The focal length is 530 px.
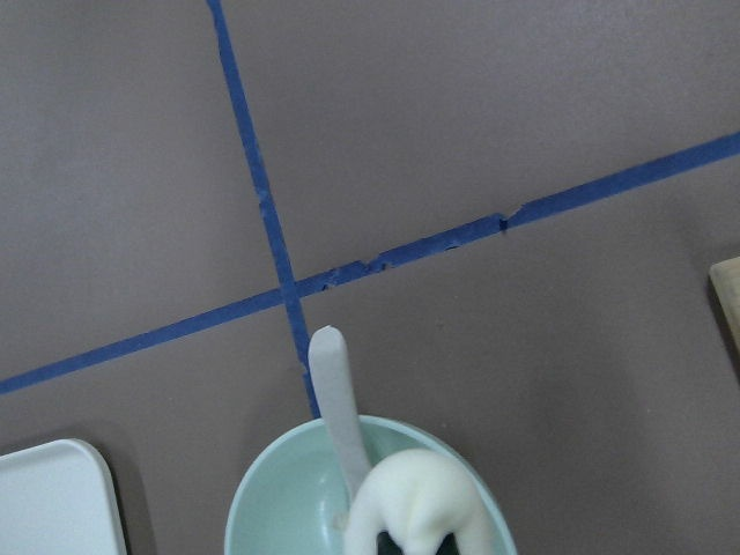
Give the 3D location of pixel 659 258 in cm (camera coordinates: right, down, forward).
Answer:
(13.4, -0.8, 24.8)

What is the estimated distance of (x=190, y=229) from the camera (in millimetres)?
339

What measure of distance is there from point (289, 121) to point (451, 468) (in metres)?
0.227

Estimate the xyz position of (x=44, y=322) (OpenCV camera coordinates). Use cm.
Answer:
(-23.1, 3.3, 37.8)

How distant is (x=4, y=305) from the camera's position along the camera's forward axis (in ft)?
1.287

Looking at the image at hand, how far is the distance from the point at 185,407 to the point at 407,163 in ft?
0.661

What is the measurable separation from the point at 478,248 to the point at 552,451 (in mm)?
106

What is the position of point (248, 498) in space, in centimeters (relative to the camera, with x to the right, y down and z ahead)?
(-5.9, 10.8, 25.7)

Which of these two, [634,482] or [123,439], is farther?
[123,439]

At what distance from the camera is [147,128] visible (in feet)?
1.165

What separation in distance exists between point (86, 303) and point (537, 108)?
31.2cm

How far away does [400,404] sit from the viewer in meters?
0.287

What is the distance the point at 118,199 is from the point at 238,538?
0.232 metres

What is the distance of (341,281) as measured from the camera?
0.302 metres

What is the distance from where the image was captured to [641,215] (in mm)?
252

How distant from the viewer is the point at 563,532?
0.841ft

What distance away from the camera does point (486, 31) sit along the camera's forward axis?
28.2cm

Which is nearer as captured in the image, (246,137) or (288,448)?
(288,448)

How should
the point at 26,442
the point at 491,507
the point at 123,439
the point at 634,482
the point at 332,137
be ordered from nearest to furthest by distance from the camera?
the point at 491,507
the point at 634,482
the point at 332,137
the point at 123,439
the point at 26,442

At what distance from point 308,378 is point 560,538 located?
15.2 centimetres

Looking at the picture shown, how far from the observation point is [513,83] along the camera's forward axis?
275mm

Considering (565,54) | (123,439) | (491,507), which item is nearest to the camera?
(491,507)

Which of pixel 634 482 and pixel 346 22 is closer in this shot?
pixel 634 482
